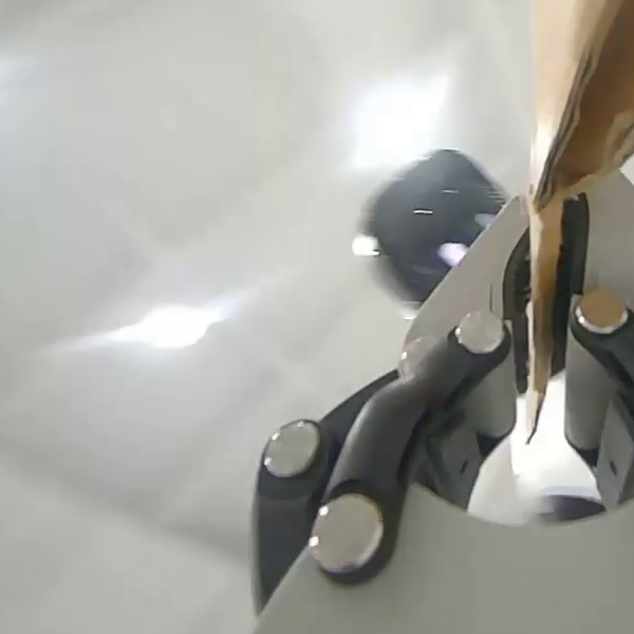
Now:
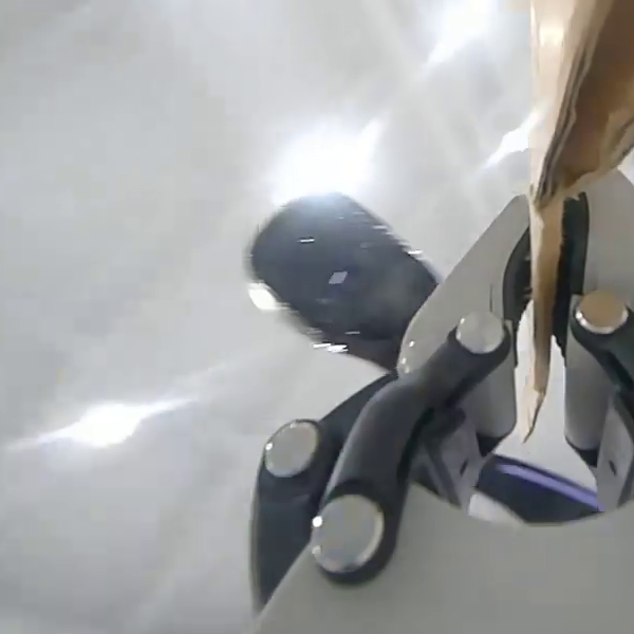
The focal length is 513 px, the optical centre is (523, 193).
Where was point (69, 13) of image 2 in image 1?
out of view
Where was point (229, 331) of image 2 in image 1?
[290, 271]
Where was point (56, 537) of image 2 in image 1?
[106, 435]
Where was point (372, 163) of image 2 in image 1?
[448, 129]
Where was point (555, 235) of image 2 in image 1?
on the gripper
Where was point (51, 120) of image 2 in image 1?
[154, 45]
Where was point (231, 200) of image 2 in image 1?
[310, 145]
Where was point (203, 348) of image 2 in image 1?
[264, 282]
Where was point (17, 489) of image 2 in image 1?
[77, 385]
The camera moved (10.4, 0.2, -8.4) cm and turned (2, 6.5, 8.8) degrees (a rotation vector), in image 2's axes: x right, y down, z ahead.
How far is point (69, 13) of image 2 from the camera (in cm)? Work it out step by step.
In image 1: out of view, so can't triangulate
Depth by eye ≈ 303.7 cm
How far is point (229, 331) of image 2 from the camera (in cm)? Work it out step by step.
In image 1: (290, 271)
Lens distortion: too large to triangulate
Depth by eye ≈ 375.4 cm
